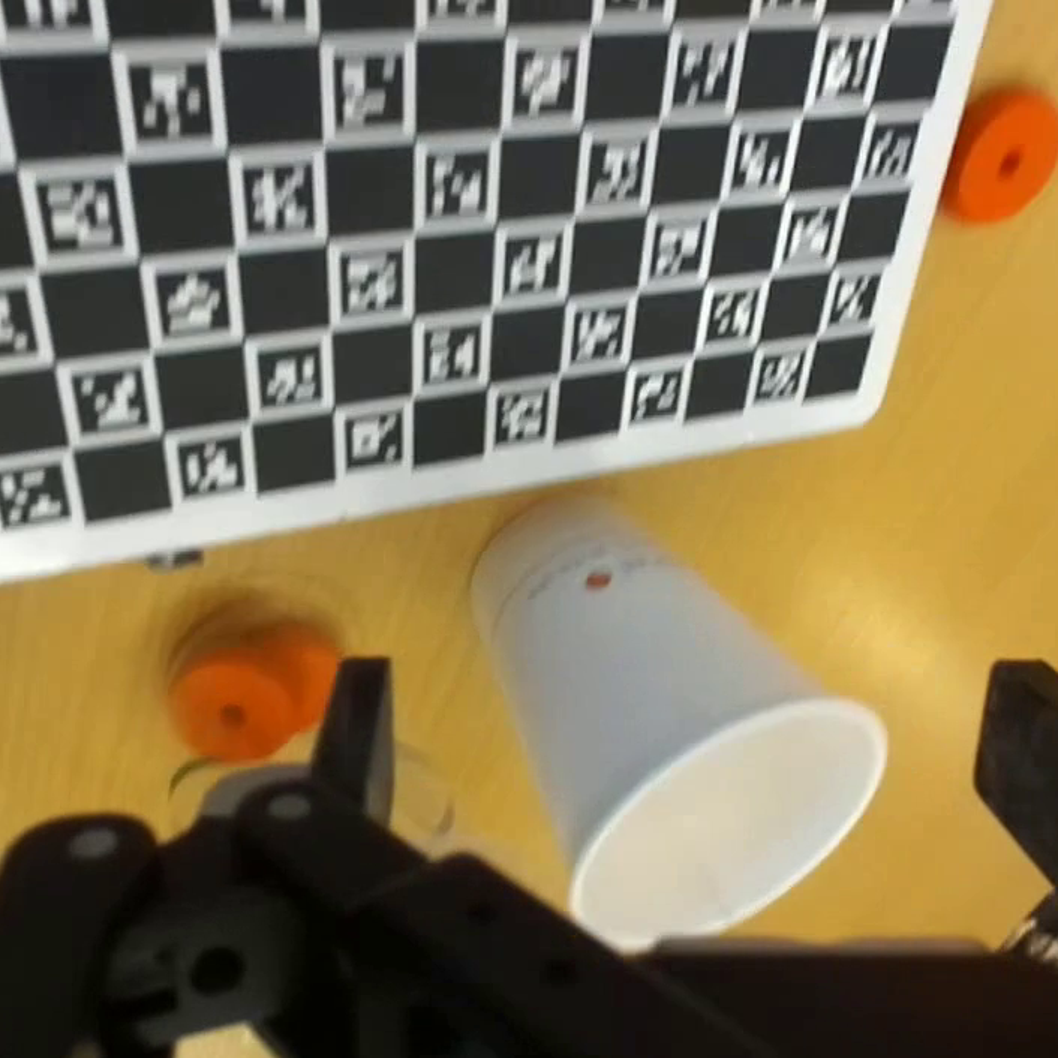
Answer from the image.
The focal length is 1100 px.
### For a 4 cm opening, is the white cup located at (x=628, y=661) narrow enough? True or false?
False.

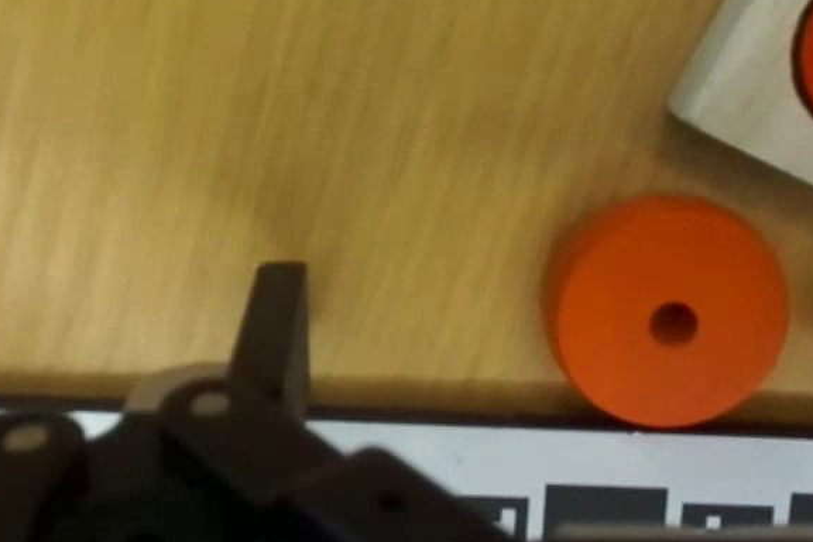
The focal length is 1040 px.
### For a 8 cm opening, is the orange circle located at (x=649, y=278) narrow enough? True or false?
True.

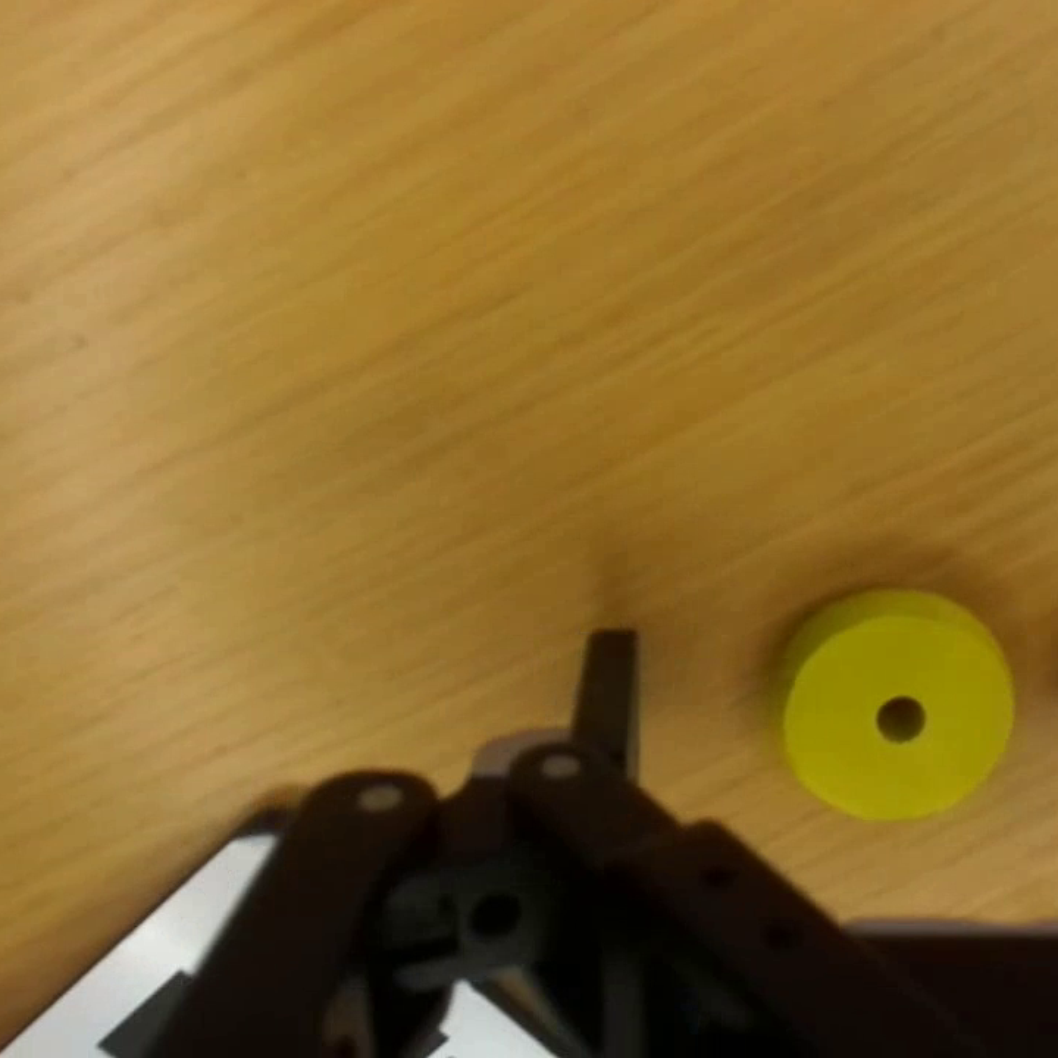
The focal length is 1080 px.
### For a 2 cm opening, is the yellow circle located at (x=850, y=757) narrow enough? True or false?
False.

